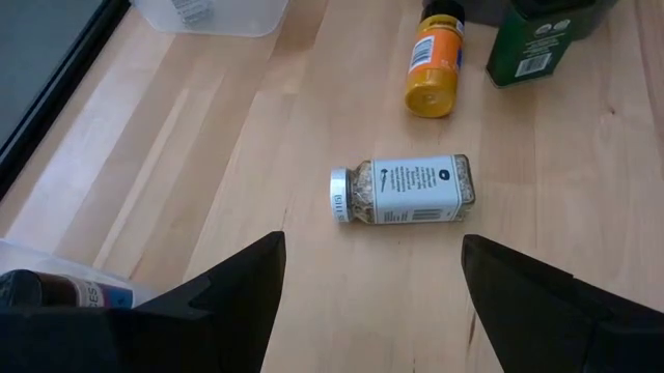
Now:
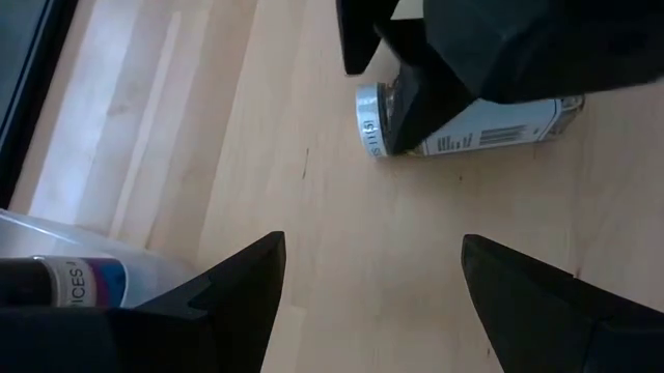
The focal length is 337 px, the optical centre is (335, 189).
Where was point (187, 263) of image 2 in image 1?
hidden
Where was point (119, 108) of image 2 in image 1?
[118, 159]
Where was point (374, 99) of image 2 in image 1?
[343, 180]
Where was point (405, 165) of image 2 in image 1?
[360, 230]
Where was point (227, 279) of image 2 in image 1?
on the gripper
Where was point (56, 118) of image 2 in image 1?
[51, 158]
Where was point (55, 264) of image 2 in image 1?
[77, 282]
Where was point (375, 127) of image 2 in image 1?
[342, 200]
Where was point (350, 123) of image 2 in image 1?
[323, 194]
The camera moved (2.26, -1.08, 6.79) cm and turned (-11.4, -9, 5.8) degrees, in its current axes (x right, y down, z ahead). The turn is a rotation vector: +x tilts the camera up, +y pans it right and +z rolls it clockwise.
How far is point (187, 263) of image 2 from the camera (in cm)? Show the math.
Match in image 1: hidden, so can't triangulate
Estimated depth ~ 25.6 cm
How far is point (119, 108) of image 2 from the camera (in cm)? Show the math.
Match in image 1: (118, 159)
Lens distortion: small
Without the rotation = (118, 159) rotated by (11.4, 9, -5.8) degrees = (176, 114)
Shift in x = 176 - 119 = 57 px
Pixels from centre = 176 - 335 = -159 px
Depth = (focal length * move right - pixels from centre * move ahead) / shift = (337 * 2.26 - (-159) * 6.79) / 57 = (761.62 - (-1079.61)) / 57 = 1841.23 / 57 = 32.3 cm
